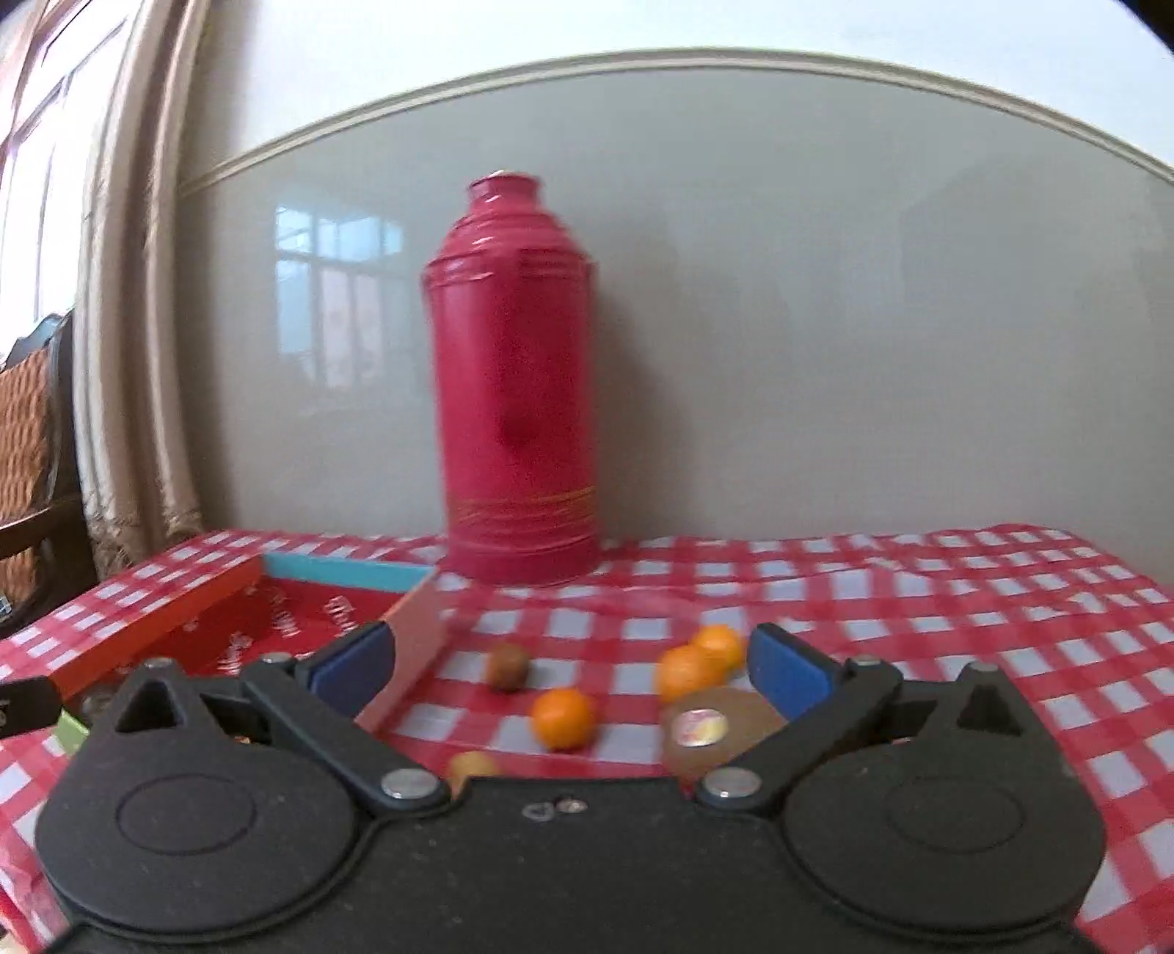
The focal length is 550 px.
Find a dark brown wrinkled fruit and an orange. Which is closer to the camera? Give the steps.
Dark brown wrinkled fruit: at (507, 664), depth ~ 30.1 cm
Orange: at (560, 717), depth ~ 25.0 cm
Depths: 25.0 < 30.1
Answer: orange
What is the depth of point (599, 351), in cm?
55.1
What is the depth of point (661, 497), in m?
0.57
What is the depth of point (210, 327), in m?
0.64
